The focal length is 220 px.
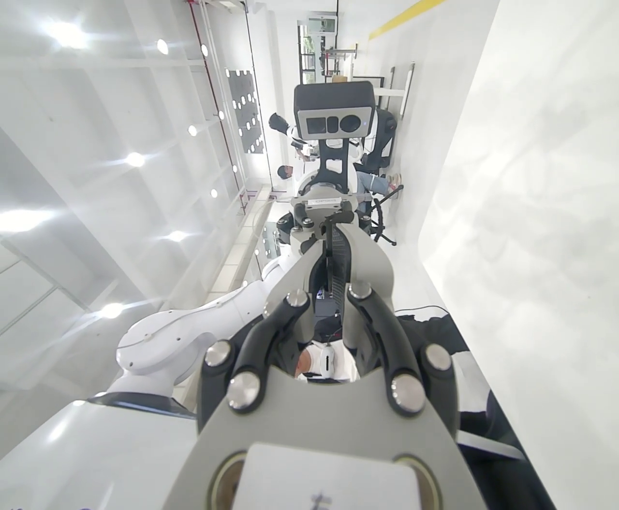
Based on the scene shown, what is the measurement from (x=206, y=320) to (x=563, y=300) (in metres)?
0.55

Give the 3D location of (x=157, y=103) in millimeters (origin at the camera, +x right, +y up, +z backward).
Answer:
(-3259, 2593, -4127)

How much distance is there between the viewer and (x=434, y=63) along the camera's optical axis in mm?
1720

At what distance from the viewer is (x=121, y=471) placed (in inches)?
9.47

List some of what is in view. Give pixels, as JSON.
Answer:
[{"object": "thin black zip tie", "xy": [331, 256]}]

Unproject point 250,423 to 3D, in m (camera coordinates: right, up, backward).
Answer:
(-0.019, -0.046, -0.054)

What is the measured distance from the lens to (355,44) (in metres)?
4.54

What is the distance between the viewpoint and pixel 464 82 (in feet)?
4.49

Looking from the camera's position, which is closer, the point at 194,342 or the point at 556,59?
the point at 556,59

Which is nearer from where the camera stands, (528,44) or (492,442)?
(528,44)

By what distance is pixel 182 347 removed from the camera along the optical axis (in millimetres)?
411

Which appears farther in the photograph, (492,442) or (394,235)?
(394,235)

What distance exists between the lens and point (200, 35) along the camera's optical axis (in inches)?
196.83

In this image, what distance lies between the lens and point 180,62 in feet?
14.84

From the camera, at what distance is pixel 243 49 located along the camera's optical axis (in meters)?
5.30

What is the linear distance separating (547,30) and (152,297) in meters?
5.41

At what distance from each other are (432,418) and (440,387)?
0.01 metres

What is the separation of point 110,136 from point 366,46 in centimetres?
452.8
